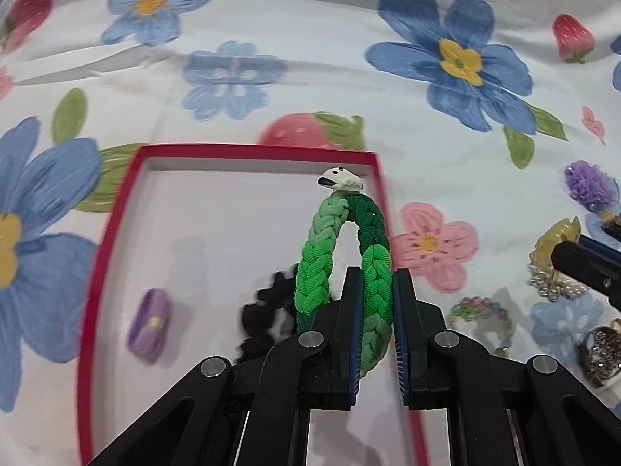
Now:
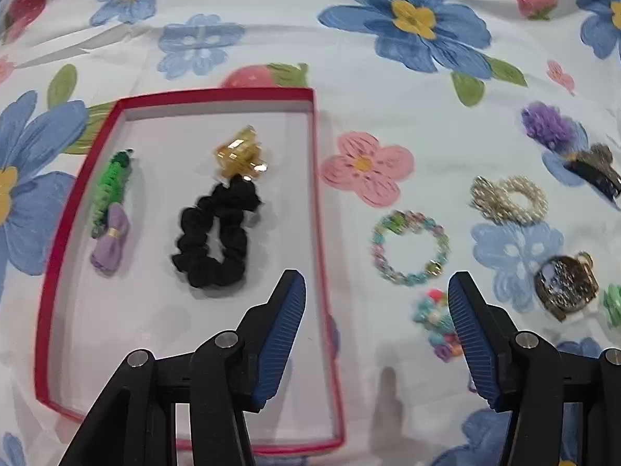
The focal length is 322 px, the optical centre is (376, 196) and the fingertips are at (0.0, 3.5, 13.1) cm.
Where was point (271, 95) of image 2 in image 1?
[329, 157]
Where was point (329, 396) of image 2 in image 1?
out of view
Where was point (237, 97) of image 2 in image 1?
[290, 157]
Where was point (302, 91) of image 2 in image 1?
[364, 156]
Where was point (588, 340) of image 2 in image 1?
[619, 403]
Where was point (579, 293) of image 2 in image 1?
[614, 359]
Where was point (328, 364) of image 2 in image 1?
[413, 457]
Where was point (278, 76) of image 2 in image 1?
[331, 131]
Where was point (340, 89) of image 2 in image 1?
[398, 150]
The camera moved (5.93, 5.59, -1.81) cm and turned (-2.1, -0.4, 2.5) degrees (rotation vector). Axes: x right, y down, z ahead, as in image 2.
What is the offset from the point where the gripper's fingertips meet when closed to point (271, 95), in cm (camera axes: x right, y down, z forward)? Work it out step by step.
Same point in image 1: (329, 157)
Lens distortion: too large to triangulate
Depth ≈ 28.6 cm
Right of the camera ≈ -10.1 cm
Down from the camera ≈ -9.7 cm
Offset = (right, down, depth) - fingertips = (-10.1, -9.7, 28.6) - (0.0, 3.5, 13.1) = (-10.1, -13.2, 15.5) cm
Is that point where the fingertips would close? no
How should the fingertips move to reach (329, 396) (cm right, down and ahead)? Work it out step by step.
Same point in image 1: out of view, so can't triangulate
Depth ≈ 16.3 cm
Right of the camera ≈ -2.8 cm
Down from the camera ≈ 11.9 cm
Offset = (right, down, depth) - fingertips = (-2.8, 11.9, 16.3) - (0.0, 3.5, 13.1) = (-2.8, 8.4, 3.2) cm
Is that point where the fingertips would close? no
